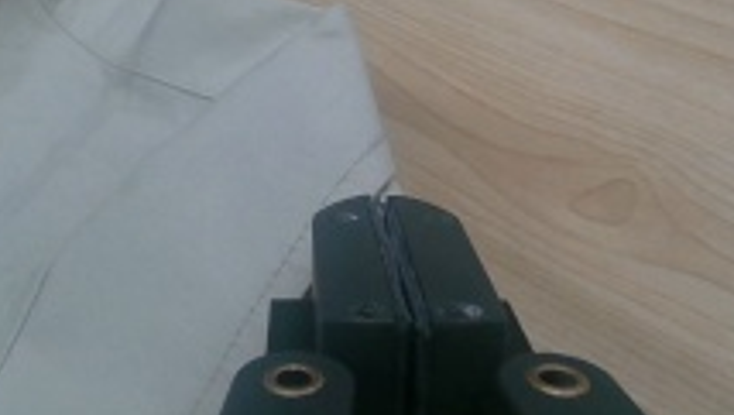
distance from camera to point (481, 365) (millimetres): 79
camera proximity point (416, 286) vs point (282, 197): point (416, 286)
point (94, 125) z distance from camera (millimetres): 184
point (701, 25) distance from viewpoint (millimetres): 198
